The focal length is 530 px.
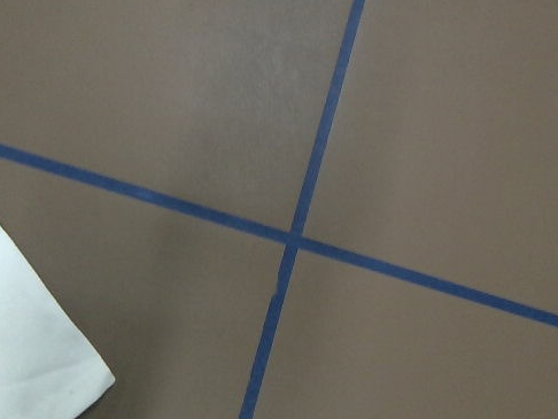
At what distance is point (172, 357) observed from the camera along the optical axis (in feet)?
1.239

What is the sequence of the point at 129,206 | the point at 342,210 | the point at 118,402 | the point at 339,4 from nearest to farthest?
the point at 118,402 → the point at 129,206 → the point at 342,210 → the point at 339,4

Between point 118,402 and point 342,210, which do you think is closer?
point 118,402

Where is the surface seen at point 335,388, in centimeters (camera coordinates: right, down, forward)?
(4.2, 13.3, 39.1)

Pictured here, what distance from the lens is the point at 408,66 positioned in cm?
45.6

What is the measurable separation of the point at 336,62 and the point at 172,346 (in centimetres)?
26.3

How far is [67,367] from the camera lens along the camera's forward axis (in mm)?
362

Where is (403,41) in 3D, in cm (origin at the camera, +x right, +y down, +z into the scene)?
(10.6, -14.3, 46.0)

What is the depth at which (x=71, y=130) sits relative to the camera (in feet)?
1.320

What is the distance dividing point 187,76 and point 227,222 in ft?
0.403

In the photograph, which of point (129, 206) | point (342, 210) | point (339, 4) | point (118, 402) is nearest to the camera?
point (118, 402)

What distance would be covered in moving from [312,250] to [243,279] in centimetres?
5.8

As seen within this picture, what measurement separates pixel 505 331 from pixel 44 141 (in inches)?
15.20

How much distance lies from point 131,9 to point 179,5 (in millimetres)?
39

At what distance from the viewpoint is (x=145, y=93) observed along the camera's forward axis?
418mm

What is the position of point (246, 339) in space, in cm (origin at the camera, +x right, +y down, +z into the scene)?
(-2.4, 9.6, 38.8)

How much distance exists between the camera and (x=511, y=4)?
18.98 inches

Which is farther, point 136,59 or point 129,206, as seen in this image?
point 136,59

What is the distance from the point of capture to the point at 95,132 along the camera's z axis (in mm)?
405

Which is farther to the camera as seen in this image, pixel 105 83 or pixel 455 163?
pixel 455 163

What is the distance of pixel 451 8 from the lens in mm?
473

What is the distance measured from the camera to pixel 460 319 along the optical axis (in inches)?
16.45

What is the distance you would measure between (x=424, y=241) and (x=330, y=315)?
0.098 metres
